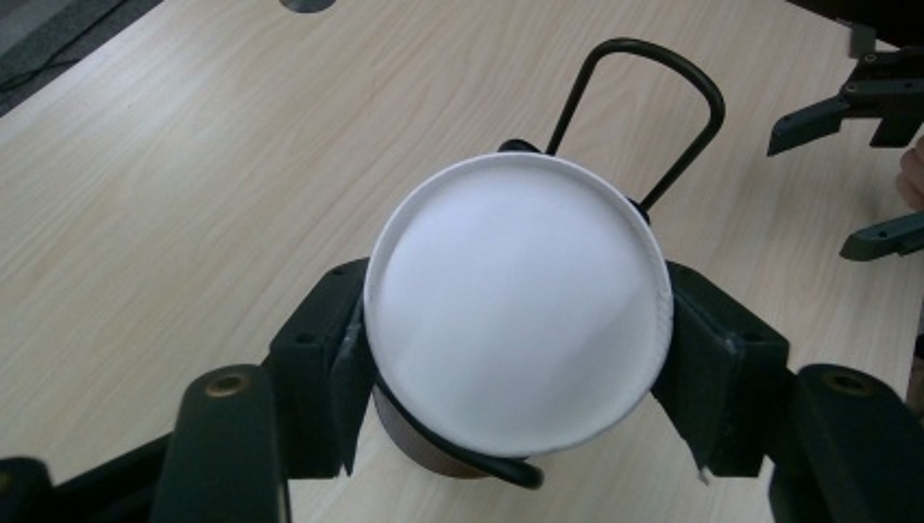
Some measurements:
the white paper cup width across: 0.053 meters
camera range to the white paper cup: 0.084 meters
